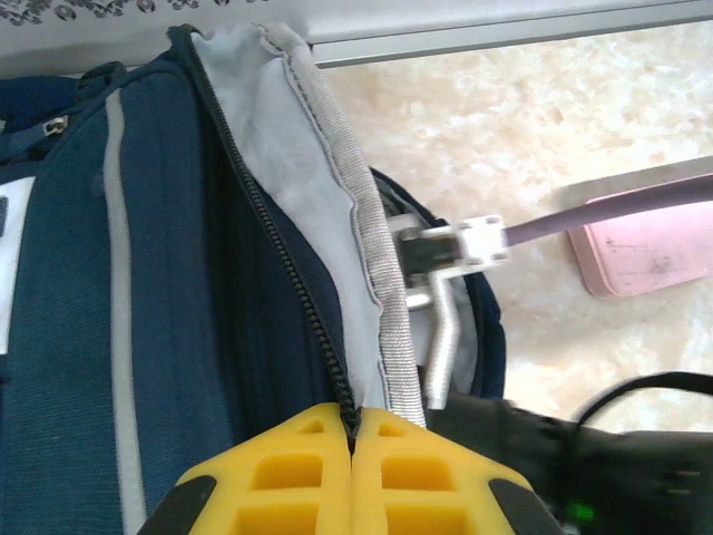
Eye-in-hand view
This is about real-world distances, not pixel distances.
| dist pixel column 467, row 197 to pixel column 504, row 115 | 0.097 meters. |
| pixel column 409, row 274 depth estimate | 0.174 meters. |
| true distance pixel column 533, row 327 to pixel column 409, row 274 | 0.254 meters. |
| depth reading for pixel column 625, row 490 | 0.122 meters. |
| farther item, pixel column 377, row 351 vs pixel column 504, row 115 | Pixel column 504, row 115. |
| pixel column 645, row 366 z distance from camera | 0.389 meters. |
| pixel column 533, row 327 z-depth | 0.382 meters. |
